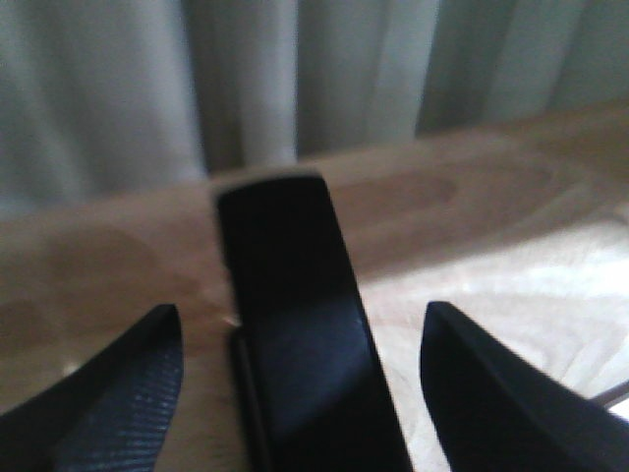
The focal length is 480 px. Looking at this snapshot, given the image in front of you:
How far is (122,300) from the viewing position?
0.785 ft

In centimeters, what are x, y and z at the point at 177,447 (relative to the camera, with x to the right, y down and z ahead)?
(-4.9, 9.1, 19.2)

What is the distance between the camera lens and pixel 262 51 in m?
0.34

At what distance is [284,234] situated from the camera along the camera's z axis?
0.516 feet

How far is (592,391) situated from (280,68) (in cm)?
27.0

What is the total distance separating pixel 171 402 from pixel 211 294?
127 millimetres

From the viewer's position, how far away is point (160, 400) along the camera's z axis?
0.11 m

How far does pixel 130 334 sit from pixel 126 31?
26.5 centimetres

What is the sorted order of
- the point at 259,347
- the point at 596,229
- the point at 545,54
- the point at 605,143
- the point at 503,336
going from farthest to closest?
the point at 545,54 → the point at 605,143 → the point at 596,229 → the point at 503,336 → the point at 259,347

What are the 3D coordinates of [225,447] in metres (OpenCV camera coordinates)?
(-0.031, 0.091, 0.192)

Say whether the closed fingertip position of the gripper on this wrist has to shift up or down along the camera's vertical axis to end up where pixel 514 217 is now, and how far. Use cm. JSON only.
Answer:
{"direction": "up", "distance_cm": 2.9}

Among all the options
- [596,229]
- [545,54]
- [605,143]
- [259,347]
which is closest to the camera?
[259,347]

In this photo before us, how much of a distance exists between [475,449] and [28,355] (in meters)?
0.20

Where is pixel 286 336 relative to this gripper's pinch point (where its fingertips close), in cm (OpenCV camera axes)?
(-0.5, 0.4, 1.4)

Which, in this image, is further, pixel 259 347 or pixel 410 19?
pixel 410 19

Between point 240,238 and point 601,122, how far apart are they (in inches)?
12.39

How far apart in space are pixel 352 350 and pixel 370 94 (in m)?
0.30

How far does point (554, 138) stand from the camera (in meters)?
0.34

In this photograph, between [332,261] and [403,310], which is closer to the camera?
[332,261]

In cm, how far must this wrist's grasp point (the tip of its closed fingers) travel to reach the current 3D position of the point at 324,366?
1.5

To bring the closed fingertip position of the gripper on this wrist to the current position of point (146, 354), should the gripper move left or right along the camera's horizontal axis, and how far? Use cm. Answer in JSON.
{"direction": "left", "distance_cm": 3.2}

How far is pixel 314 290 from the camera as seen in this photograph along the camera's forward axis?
0.473 ft

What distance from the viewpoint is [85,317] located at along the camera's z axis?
0.763 feet

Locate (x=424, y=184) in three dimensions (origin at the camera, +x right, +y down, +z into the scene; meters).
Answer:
(0.075, -0.019, 0.303)

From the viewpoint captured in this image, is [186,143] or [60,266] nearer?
[60,266]

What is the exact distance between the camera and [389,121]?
16.50 inches

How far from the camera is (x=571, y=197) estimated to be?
29.4 cm
